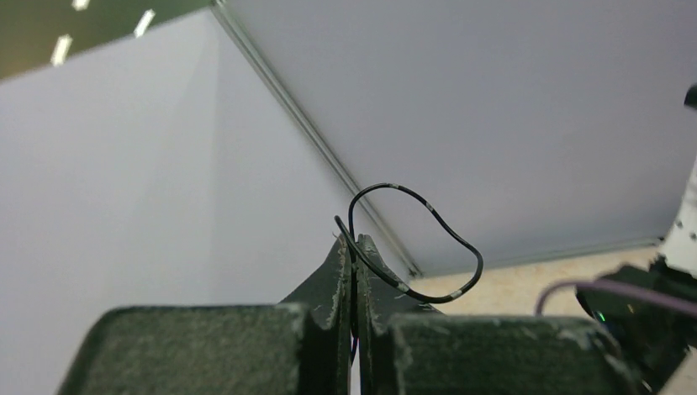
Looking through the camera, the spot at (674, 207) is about 74 cm away.
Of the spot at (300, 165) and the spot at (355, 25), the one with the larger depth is the spot at (300, 165).
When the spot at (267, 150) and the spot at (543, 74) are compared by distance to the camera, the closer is the spot at (543, 74).
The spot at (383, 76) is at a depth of 84 cm.
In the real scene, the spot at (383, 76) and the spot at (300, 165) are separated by 31 cm, point to point.
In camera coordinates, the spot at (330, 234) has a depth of 99 cm.
